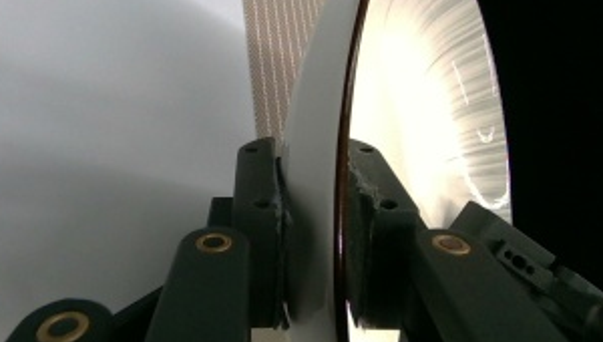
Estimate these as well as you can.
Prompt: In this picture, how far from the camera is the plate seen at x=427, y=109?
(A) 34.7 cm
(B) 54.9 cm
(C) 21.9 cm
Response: C

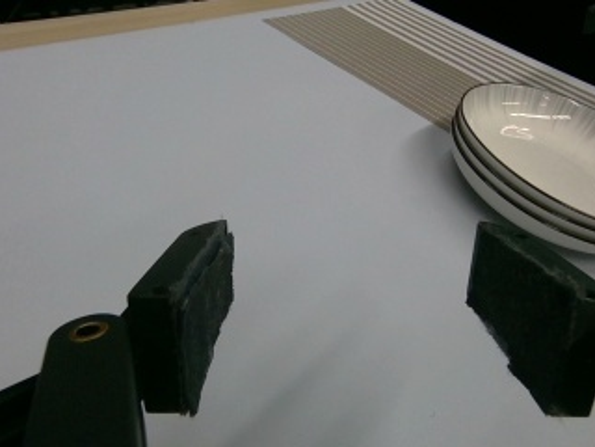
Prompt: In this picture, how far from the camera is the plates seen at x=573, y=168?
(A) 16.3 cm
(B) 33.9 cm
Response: B

